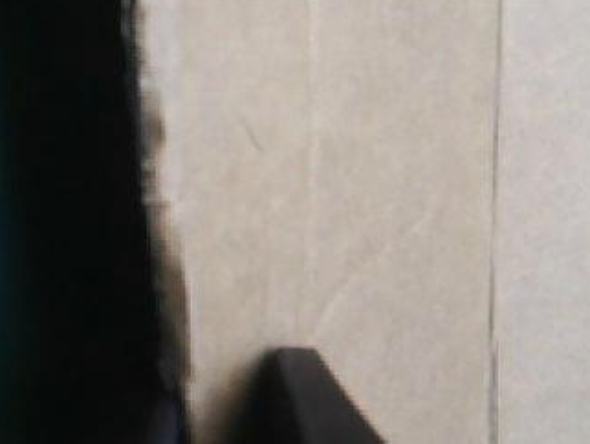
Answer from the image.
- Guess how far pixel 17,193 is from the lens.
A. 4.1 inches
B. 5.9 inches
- A.
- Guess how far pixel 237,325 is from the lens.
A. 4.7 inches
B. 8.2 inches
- A.
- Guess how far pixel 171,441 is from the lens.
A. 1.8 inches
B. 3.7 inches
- B.
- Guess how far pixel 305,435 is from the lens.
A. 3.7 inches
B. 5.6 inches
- A.
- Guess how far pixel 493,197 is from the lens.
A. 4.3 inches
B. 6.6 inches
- B.
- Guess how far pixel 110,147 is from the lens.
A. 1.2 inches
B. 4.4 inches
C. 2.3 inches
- B.
